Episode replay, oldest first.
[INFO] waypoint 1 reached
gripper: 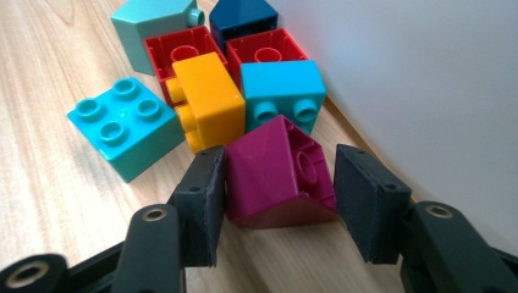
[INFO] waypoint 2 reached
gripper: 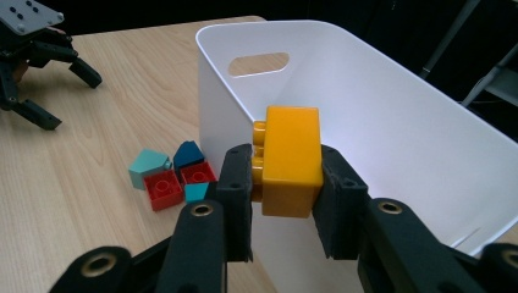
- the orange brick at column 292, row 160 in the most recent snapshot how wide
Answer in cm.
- 2.4 cm
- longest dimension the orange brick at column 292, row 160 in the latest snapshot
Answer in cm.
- 4.4 cm
